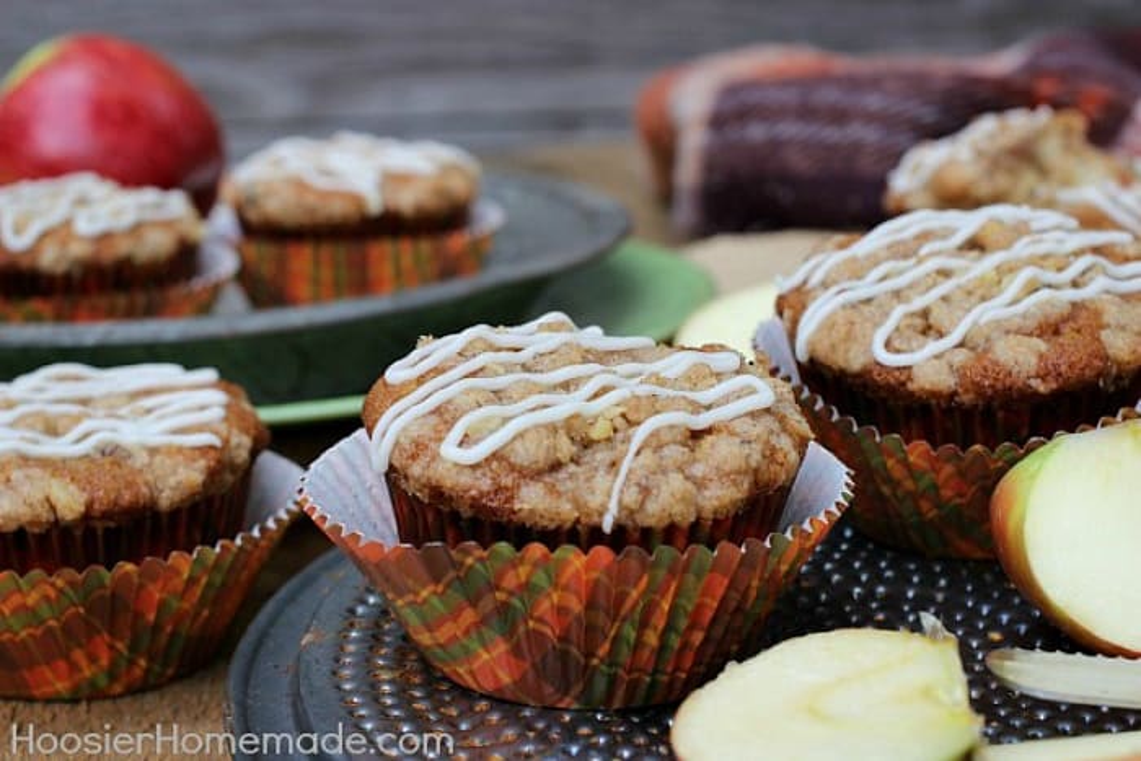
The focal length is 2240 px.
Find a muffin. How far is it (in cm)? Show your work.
Pixel: (577, 509)
Edge pixels: (299, 494), (837, 519)
Size in pixels = √((837 − 299)² + (519 − 494)²) = 539 px
Real size ≈ 8.0 cm
Depth = focal length × real size / size in pixels = 2240 × 8.0 / 539 = 33.2 cm
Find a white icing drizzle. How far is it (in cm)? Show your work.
Pixel: (558, 401)
Edge pixels: (388, 382), (770, 388)
Size in pixels = √((770 − 388)² + (388 − 382)²) = 382 px
Real size ≈ 5.7 cm
Depth = focal length × real size / size in pixels = 2240 × 5.7 / 382 = 33.4 cm
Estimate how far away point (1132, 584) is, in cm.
33.6
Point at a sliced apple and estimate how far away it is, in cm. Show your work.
Pixel: (729, 320)
Edge pixels: (675, 343), (775, 299)
Size in pixels = √((775 − 675)² + (343 − 299)²) = 109 px
Real size ≈ 2.3 cm
Depth = focal length × real size / size in pixels = 2240 × 2.3 / 109 = 47.3 cm
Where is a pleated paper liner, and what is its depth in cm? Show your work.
Pixel: (574, 592)
Edge pixels: (300, 504), (770, 607)
Size in pixels = √((770 − 300)² + (607 − 504)²) = 481 px
Real size ≈ 7.2 cm
Depth = focal length × real size / size in pixels = 2240 × 7.2 / 481 = 33.5 cm
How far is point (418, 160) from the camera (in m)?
0.576
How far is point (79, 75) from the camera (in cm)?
57.8
